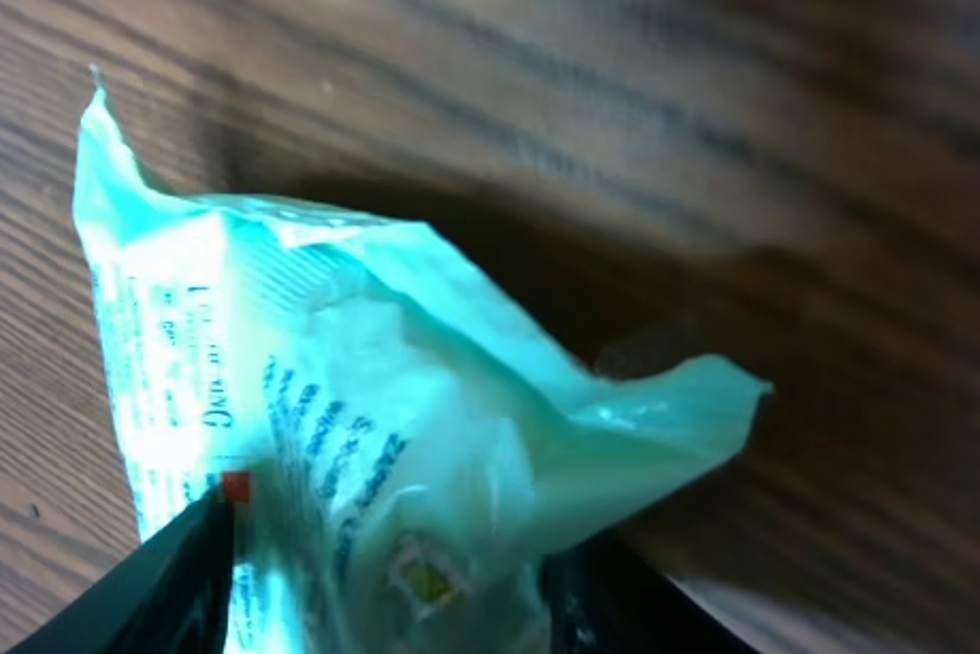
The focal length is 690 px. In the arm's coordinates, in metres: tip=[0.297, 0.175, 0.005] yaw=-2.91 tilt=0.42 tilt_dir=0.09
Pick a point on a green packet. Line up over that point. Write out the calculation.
Green packet: pixel (329, 365)
Going straight down, the gripper lands at: (391, 541)
Gap right in the picture ≈ -0.006 m
Gap up in the picture ≈ 0.028 m
Picture right, in the arm's axes = (cos(yaw), sin(yaw)) = (cos(-2.91), sin(-2.91)) = (-0.973, -0.230)
Picture up, in the arm's axes = (-sin(yaw), cos(yaw)) = (0.230, -0.973)
Move = gap right * picture right + gap up * picture up = -0.006 * (-0.973, -0.230) + 0.028 * (0.230, -0.973) = (0.012, -0.026) m
Goal = tip + move = (0.297, 0.175) + (0.012, -0.026) = (0.309, 0.149) m
Distance to move = sqrt(0.012^2 + (-0.026)^2) = 0.029 m
Lined up before moving (within 0.02 m)? 0.029 >= 0.02, so no
